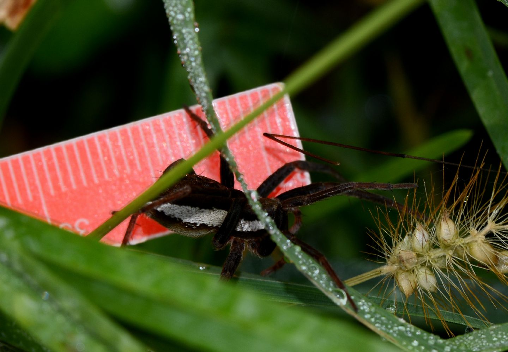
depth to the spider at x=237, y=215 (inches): 2.3
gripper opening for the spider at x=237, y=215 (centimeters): 1.3
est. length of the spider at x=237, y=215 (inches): 0.9
